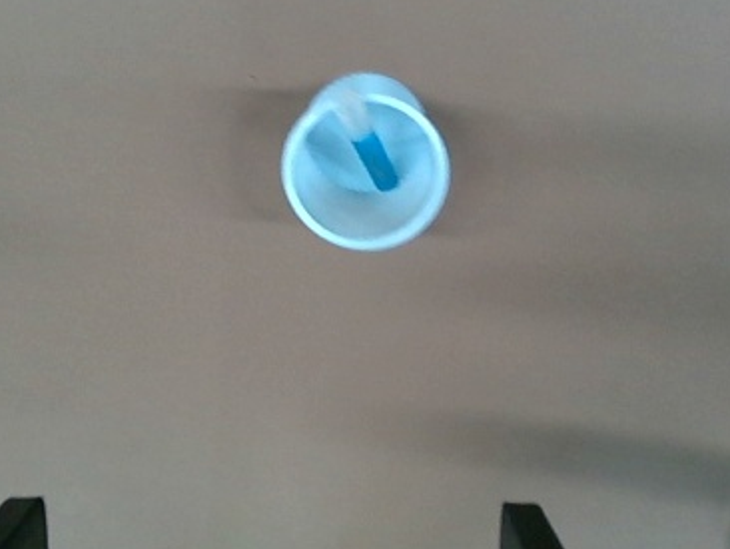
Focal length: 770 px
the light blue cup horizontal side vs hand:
right
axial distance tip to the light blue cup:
34.8 centimetres
